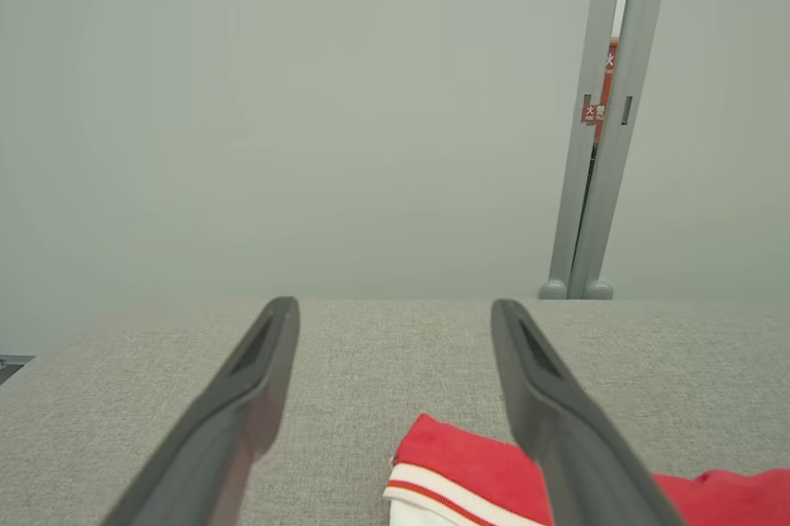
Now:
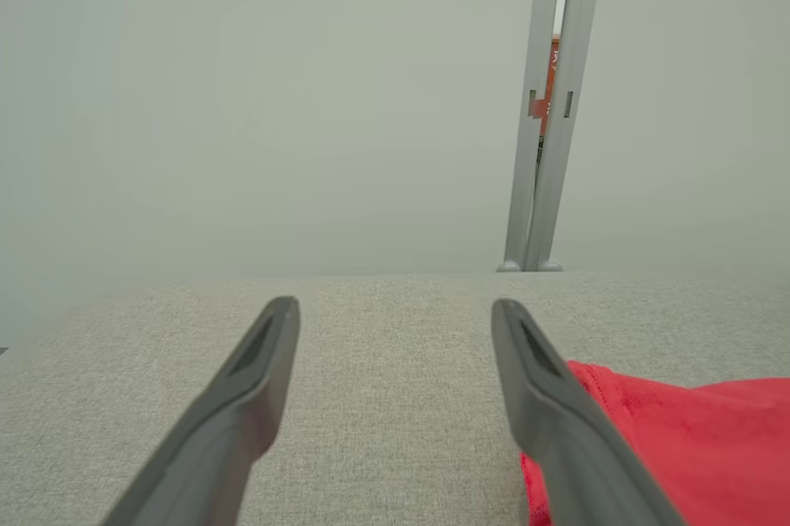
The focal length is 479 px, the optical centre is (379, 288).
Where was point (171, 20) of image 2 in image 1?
[199, 21]
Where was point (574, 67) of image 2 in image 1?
[634, 70]
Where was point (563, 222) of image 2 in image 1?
[614, 240]
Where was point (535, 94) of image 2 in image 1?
[590, 99]
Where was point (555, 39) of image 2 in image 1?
[613, 42]
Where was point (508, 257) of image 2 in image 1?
[552, 277]
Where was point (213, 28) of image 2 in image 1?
[242, 30]
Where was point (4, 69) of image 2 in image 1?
[28, 72]
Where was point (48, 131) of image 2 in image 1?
[72, 137]
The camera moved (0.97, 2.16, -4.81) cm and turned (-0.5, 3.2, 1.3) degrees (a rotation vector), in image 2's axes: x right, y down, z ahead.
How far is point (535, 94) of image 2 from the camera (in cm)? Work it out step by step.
Match in image 1: (590, 99)
Lens distortion: small
Without the rotation = (590, 99) rotated by (0.5, -3.2, -1.3) degrees = (555, 94)
Disparity in x = 555 - 535 = 20 px
Pixels from centre = 555 - 379 = 176 px
Depth = (focal length * move right - pixels from centre * move ahead) / disparity = (479 * 0.97 - 176 * (-4.81)) / 20 = (464.63 - (-846.56)) / 20 = 1311.19 / 20 = 65.6 cm
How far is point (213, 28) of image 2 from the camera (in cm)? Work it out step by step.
Match in image 1: (242, 30)
Lens distortion: small
Without the rotation = (242, 30) rotated by (0.5, -3.2, -1.3) degrees = (206, 23)
Disparity in x = 206 - 213 = -7 px, too small to triangulate
Depth by eye ≈ 62.2 cm
